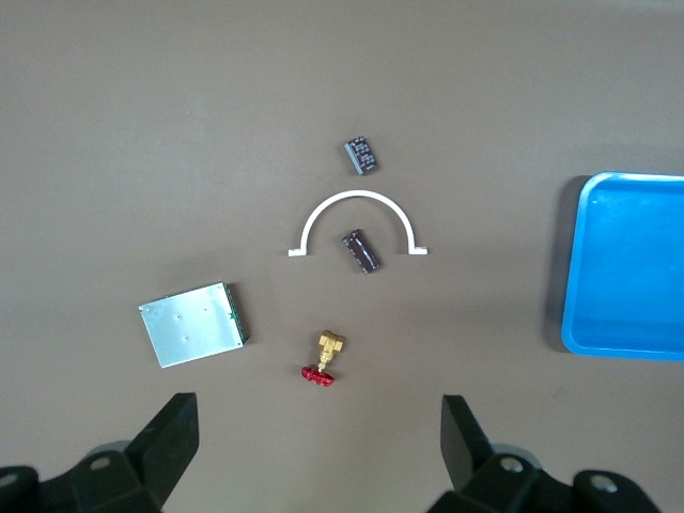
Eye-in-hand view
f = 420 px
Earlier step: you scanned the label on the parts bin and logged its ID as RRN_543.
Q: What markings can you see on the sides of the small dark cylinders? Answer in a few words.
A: Pale printed markings
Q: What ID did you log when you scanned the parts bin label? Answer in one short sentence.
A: The ID I logged was RRN_543.
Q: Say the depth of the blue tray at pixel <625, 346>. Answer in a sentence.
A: The z-distance from the camera to the blue tray at pixel <625, 346> is 607 mm.
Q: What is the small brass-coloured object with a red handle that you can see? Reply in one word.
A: Valve
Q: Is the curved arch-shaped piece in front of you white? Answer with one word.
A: Yes
